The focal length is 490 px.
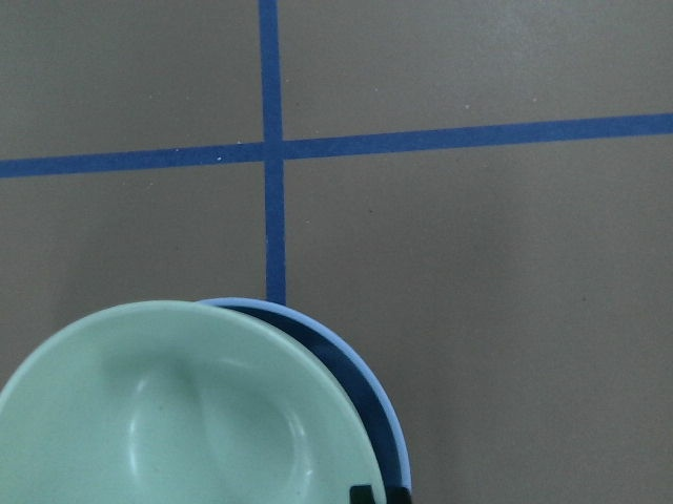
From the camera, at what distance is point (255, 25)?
0.26m

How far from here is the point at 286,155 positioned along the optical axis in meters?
0.25

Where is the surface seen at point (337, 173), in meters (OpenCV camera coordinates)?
(0.000, -0.039, 0.247)

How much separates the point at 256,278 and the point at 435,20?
6.35 inches

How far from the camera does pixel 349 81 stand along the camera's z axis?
251 millimetres

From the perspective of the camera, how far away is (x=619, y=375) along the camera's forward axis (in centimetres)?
22.3

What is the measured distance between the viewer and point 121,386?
19.4 centimetres

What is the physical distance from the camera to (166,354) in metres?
0.19

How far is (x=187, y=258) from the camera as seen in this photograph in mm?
252

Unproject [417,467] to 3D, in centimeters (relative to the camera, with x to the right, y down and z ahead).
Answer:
(3.9, 10.4, 23.1)

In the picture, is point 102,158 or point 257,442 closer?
point 257,442

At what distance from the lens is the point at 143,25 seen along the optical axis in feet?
0.88

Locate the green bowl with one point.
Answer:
(180,408)

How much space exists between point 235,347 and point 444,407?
10.7 cm

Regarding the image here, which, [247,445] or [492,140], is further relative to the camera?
[492,140]

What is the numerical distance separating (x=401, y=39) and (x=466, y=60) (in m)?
0.04

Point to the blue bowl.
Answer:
[384, 428]

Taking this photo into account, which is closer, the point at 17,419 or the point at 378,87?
the point at 17,419

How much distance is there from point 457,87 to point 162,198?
0.536ft
